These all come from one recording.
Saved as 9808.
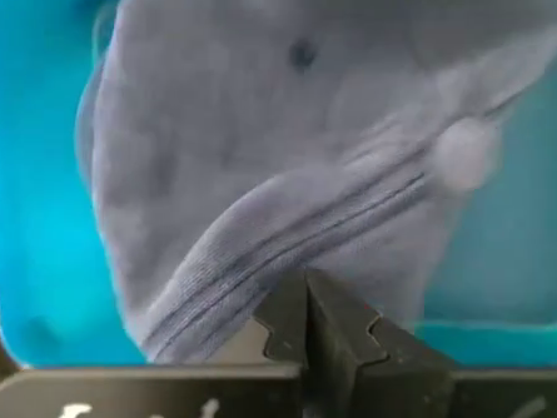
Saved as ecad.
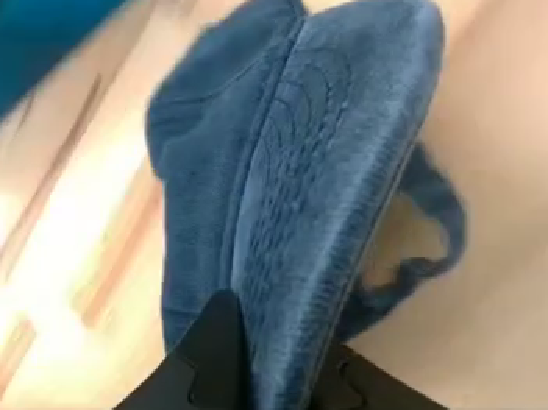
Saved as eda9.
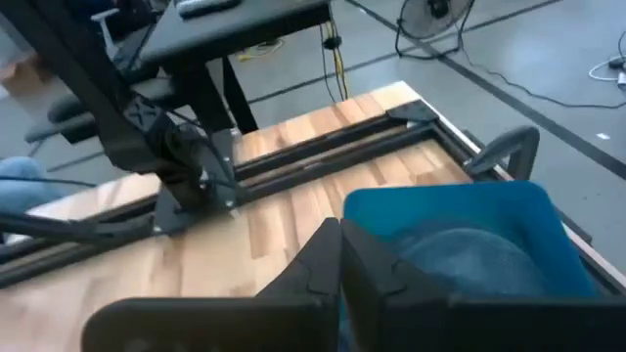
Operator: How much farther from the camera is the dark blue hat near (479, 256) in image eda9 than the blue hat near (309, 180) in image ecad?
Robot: 0.17 m
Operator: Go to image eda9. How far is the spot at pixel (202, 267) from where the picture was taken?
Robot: 0.40 m
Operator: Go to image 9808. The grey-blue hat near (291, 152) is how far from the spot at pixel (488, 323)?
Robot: 0.11 m
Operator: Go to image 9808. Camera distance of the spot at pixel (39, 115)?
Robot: 0.18 m
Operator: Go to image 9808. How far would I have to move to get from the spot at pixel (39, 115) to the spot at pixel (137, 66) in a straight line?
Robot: 0.08 m
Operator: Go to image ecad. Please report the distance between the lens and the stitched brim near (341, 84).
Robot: 0.09 m
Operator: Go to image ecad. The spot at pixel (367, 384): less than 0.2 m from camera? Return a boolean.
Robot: true
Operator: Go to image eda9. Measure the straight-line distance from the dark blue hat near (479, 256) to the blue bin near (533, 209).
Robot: 0.08 m
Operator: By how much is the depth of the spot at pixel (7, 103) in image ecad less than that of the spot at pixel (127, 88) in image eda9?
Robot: 0.07 m
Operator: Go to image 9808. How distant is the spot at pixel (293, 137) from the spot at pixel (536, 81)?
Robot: 0.09 m
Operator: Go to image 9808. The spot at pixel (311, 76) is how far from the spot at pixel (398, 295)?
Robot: 0.08 m
